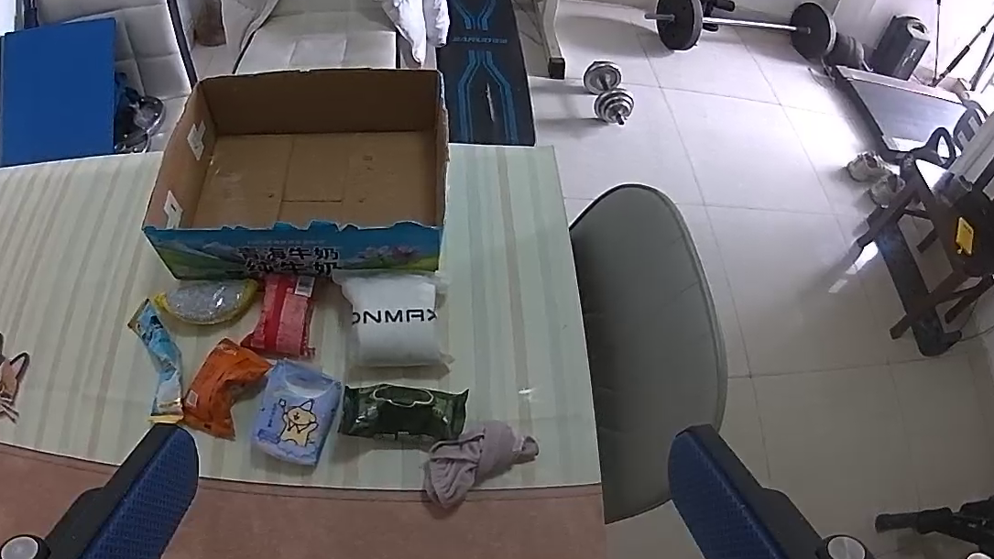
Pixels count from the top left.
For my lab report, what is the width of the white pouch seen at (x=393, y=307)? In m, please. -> 0.092 m
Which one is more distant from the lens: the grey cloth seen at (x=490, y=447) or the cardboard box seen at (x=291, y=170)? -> the cardboard box
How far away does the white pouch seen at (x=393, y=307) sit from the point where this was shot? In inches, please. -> 24.0 in
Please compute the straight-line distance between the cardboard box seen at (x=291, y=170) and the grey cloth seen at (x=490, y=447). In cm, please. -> 44.8 cm
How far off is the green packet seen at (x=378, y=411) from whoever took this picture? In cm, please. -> 54.9 cm
